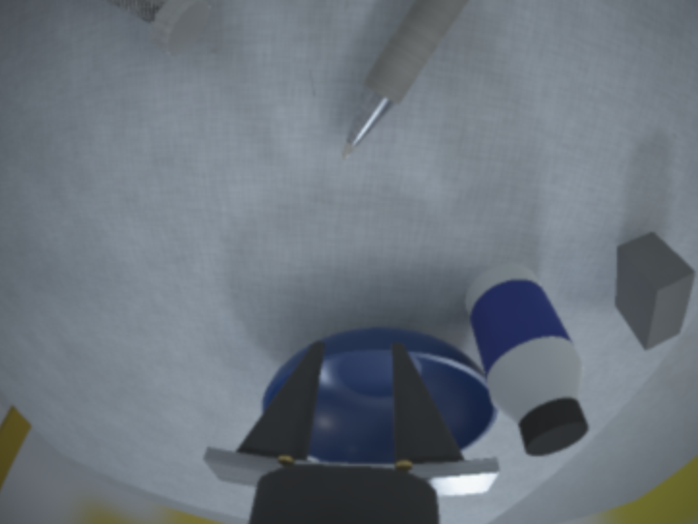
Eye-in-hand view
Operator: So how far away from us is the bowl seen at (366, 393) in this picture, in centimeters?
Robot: 25.2 centimeters.
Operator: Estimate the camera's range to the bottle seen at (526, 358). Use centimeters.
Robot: 12.9 centimeters.
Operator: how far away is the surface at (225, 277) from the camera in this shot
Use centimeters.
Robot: 20.4 centimeters.
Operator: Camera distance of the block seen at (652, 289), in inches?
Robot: 5.3 inches.
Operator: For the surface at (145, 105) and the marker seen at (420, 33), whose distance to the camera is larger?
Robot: The surface at (145, 105).
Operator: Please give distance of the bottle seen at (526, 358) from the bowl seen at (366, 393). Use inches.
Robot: 5.9 inches.
